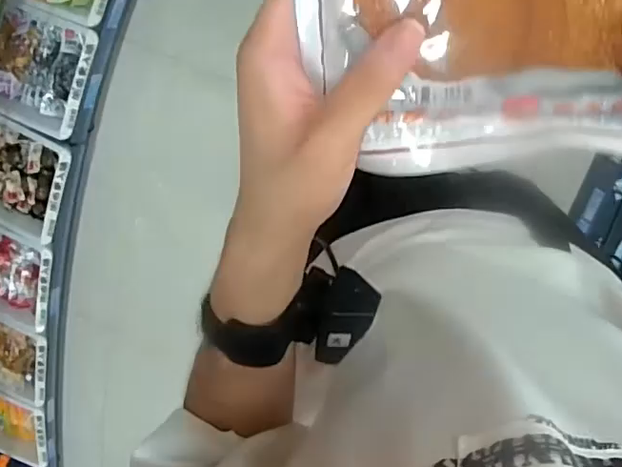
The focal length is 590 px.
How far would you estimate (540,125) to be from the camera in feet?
0.815

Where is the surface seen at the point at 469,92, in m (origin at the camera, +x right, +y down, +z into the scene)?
(0.067, -0.061, 0.241)

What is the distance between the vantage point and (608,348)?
10.95 inches

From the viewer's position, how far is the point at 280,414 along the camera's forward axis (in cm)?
38.6

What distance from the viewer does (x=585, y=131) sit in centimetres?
24.7

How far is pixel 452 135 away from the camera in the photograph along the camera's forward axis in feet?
0.836

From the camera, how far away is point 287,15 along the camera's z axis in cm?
23.6

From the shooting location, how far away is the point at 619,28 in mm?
215

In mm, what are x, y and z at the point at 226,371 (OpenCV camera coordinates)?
(-54, 80, 341)

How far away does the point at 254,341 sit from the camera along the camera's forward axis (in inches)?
13.07

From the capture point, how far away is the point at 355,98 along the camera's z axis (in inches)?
9.26
